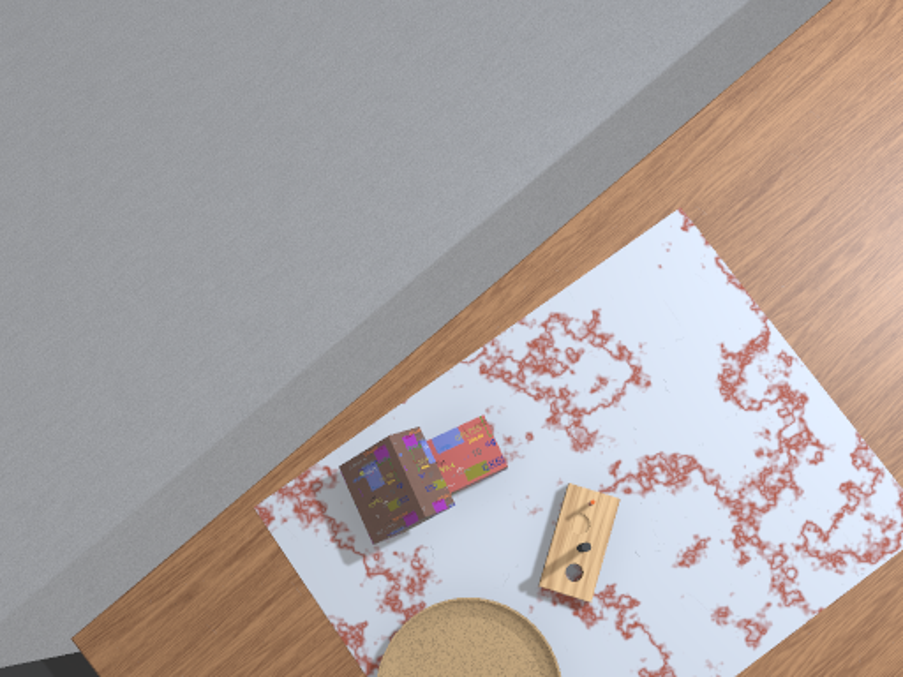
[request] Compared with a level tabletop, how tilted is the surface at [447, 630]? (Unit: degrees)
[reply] 1
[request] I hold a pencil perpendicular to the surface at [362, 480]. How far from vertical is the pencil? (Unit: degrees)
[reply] 42
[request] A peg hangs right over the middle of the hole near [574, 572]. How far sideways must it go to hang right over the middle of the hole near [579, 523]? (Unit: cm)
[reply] 5.0
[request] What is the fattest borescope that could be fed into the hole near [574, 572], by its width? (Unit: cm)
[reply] 1.8
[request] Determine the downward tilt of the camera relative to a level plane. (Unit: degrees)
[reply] 79
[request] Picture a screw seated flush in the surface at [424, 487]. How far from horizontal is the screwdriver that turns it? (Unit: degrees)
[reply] 43
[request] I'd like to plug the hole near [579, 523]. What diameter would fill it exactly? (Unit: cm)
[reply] 2.1
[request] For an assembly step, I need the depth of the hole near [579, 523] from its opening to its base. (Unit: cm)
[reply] 0.4
